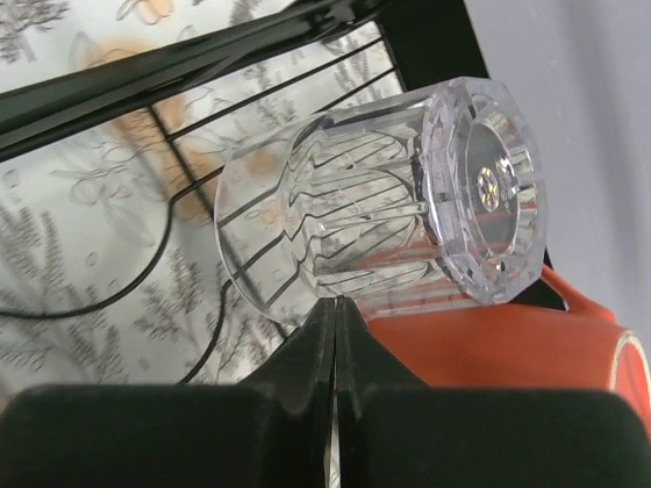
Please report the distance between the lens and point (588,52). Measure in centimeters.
25.4 cm.
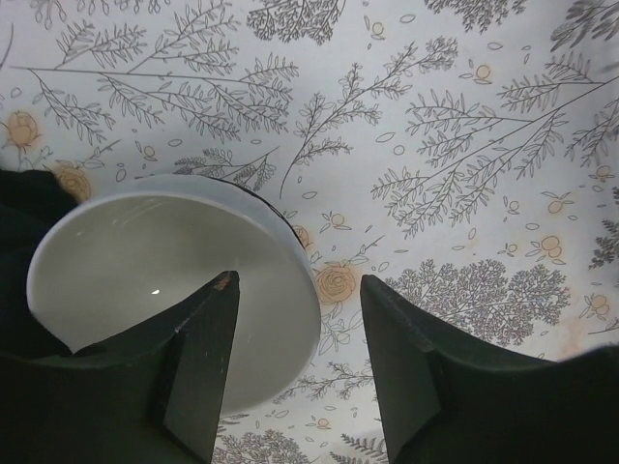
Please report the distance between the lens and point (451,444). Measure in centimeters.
6.5 cm.
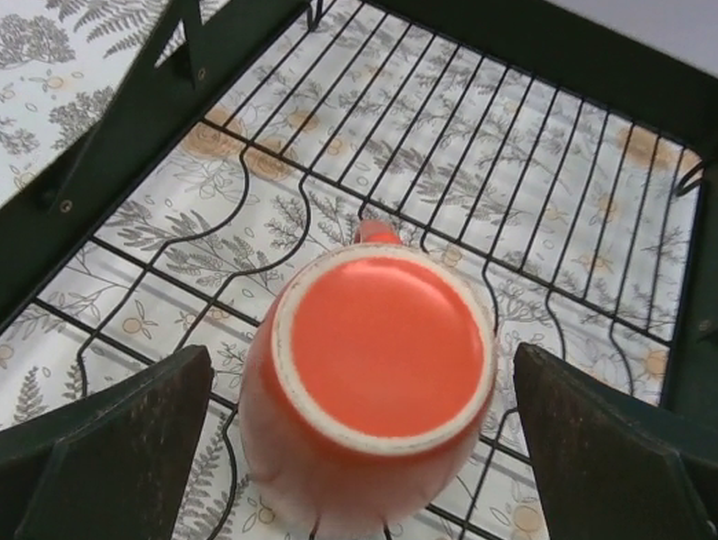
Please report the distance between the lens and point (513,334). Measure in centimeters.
28.7 cm.
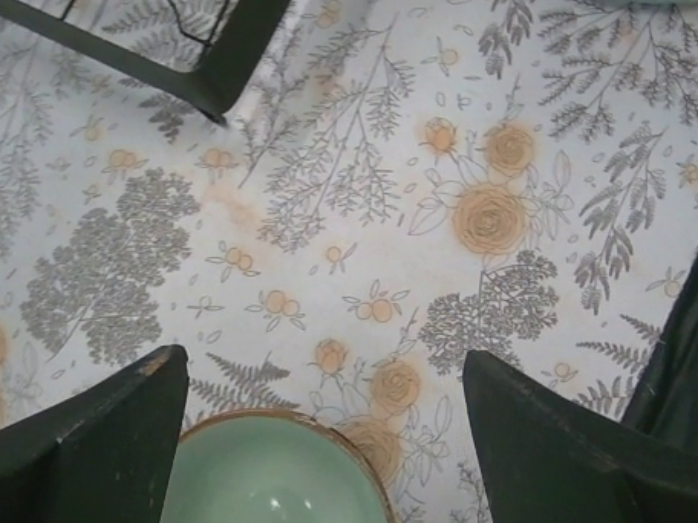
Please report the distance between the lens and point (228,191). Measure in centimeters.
35.4 cm.
